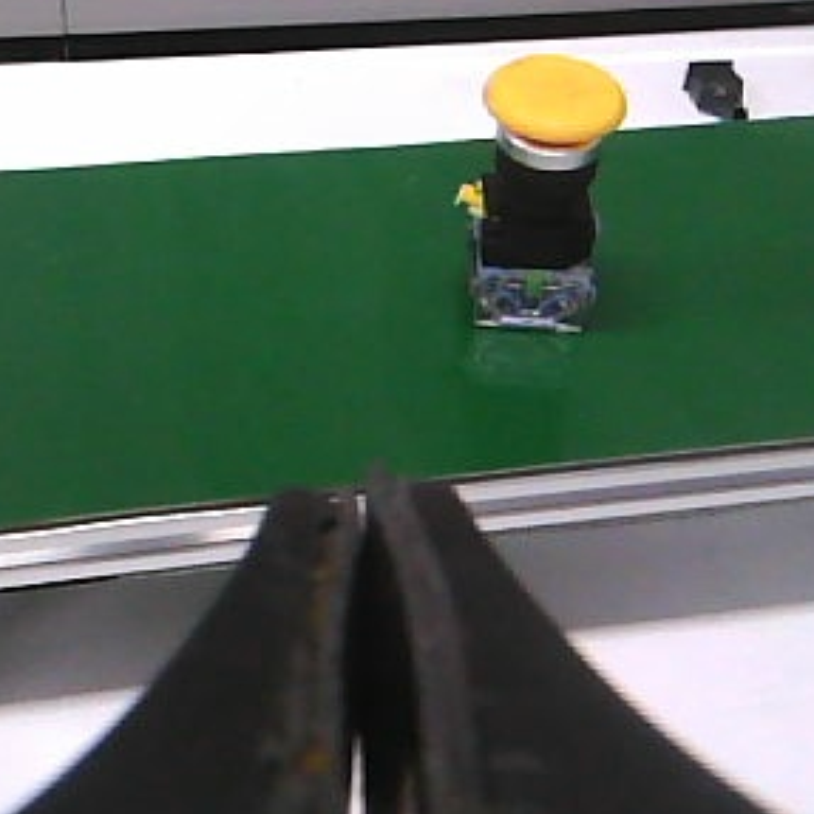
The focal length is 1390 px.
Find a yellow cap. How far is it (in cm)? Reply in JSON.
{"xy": [557, 100], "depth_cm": 36.6}
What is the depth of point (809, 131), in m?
0.492
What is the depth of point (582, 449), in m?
0.371
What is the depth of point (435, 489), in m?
0.117
